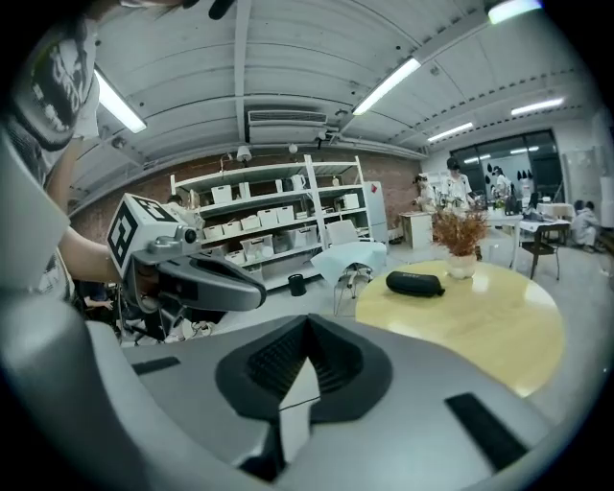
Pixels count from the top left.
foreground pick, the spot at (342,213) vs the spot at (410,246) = spot at (342,213)
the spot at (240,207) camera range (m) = 2.14
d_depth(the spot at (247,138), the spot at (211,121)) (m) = 0.59
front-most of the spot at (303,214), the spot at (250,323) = spot at (250,323)
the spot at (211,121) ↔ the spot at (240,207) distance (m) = 1.52
